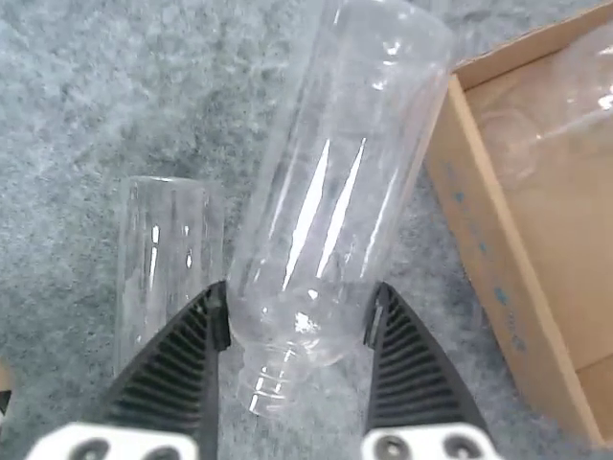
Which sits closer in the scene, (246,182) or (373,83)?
(373,83)

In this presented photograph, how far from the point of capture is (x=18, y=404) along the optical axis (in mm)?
198

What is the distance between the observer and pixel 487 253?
185mm

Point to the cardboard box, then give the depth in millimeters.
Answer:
(488, 260), 186 millimeters

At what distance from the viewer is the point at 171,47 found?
212 mm

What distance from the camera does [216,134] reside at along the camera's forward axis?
0.211 m

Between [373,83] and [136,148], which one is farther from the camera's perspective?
[136,148]

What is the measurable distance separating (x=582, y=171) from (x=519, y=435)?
0.449 feet

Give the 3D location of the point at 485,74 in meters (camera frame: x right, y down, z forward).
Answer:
(0.081, -0.075, 0.207)

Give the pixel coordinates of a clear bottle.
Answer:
[334,192]

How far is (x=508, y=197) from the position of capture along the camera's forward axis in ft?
0.718

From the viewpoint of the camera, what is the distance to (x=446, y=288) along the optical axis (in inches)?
8.51

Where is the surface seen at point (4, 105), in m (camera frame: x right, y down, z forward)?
(-0.149, -0.060, 0.206)

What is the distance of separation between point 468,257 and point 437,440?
140 millimetres

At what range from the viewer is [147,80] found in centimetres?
21.1

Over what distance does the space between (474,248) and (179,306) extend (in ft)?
0.458

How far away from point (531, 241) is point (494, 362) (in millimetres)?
63

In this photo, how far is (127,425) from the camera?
80 millimetres
